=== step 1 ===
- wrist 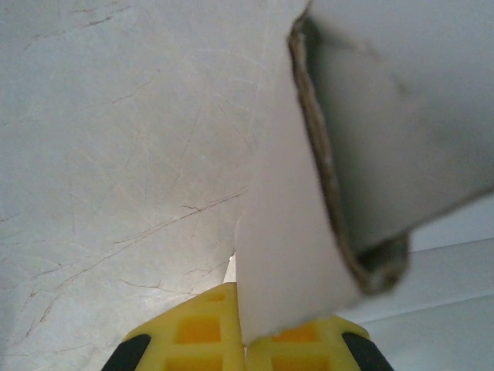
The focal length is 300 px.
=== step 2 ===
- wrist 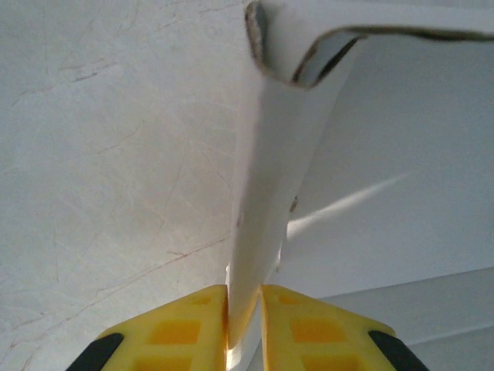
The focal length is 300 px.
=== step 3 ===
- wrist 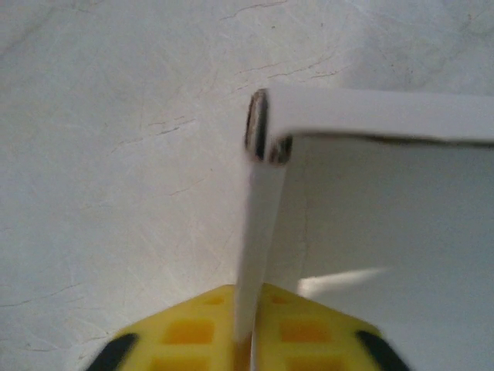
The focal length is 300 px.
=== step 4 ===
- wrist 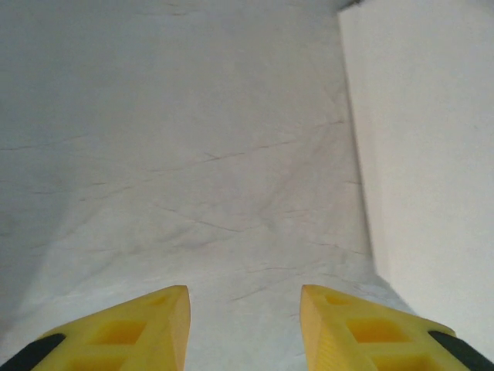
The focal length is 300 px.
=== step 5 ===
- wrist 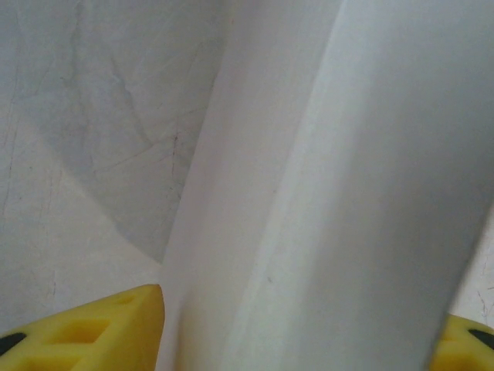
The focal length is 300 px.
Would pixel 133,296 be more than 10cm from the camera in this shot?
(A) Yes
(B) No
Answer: B
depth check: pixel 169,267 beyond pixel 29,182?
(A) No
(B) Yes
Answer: A
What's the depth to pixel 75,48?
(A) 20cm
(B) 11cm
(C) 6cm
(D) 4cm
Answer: A
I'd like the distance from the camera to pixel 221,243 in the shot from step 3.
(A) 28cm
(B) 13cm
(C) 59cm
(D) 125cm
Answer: B
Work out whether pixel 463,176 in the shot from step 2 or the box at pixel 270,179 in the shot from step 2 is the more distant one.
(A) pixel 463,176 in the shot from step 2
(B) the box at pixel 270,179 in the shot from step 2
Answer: A
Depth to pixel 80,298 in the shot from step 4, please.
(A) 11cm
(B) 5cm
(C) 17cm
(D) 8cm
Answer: C
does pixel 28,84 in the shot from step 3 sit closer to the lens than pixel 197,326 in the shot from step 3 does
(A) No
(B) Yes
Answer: A
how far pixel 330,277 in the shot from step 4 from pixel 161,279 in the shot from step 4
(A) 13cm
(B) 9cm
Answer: A
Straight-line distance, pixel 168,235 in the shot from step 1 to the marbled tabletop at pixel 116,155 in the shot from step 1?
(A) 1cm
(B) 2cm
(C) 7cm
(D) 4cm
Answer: D
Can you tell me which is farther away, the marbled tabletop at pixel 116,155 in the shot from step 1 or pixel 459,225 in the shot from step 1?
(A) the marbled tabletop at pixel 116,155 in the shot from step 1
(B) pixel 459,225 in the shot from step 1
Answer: B
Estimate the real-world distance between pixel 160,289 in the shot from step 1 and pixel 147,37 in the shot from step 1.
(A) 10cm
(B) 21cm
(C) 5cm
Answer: A
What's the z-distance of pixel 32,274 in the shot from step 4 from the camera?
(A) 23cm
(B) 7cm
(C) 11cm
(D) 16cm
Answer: D
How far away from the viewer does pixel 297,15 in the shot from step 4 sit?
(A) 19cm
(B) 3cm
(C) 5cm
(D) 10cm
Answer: A
